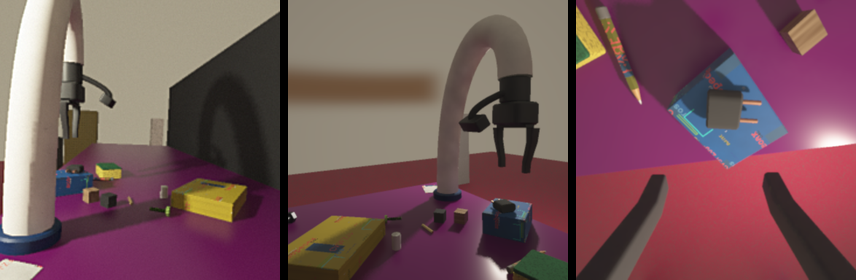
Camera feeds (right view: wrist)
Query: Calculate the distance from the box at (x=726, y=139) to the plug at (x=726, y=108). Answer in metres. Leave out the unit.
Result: 0.048
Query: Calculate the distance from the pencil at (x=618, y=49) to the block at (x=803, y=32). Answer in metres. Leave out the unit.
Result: 0.183
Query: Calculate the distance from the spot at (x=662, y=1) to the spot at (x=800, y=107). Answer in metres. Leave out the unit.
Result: 0.193
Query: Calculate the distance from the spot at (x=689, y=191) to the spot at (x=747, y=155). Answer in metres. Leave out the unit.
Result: 1.137
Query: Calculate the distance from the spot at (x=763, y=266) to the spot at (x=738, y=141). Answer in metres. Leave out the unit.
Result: 2.115
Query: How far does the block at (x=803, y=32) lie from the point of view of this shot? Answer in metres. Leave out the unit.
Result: 0.169
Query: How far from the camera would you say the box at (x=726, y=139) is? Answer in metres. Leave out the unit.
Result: 0.207
